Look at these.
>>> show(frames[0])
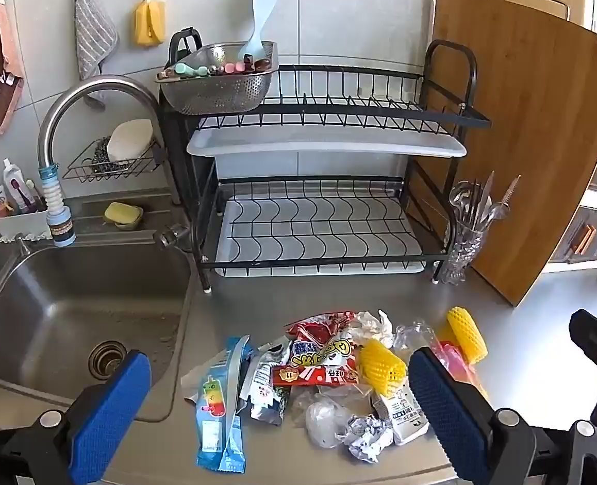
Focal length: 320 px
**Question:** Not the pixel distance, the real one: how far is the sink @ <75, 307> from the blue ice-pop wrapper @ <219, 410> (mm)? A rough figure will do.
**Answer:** 654

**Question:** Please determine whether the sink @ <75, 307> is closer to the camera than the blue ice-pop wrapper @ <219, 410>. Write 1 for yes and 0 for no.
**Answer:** 0

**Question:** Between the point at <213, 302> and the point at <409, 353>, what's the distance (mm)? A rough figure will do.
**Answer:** 315

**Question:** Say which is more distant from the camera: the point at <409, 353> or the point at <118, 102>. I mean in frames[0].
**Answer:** point at <118, 102>

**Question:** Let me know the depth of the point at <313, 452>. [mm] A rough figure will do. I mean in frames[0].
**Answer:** 322

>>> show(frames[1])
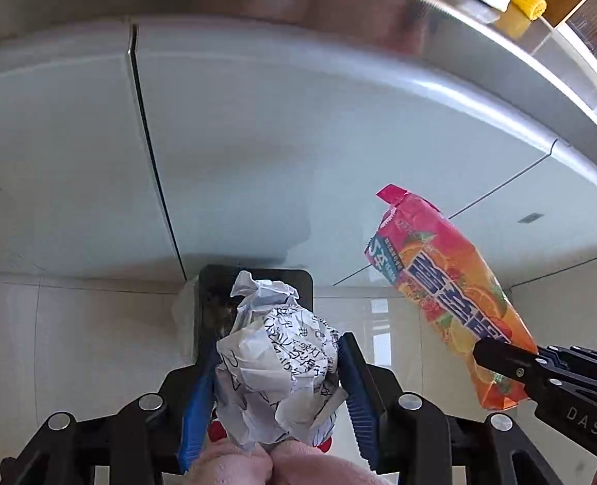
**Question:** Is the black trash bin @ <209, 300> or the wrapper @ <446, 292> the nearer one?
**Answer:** wrapper

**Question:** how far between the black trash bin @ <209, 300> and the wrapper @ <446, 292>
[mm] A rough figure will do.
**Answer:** 524

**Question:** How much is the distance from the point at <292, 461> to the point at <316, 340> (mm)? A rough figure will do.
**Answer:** 640

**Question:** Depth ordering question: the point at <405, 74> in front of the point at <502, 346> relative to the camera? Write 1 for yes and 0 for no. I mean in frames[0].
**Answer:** 0

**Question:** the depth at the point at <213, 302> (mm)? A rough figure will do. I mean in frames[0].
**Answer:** 494

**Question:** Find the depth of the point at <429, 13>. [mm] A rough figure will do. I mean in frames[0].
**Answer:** 437

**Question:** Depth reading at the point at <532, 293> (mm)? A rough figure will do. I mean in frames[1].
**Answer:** 929

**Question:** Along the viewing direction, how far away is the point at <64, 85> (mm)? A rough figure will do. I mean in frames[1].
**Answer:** 152

